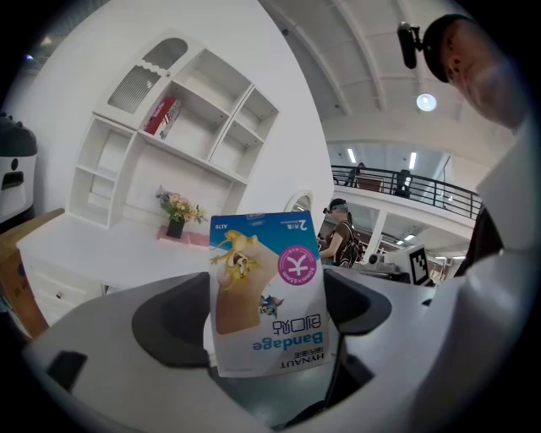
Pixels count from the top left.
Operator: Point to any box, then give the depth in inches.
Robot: (265, 292), 3.4 inches
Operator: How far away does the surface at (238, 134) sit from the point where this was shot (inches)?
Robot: Its depth is about 32.1 inches.
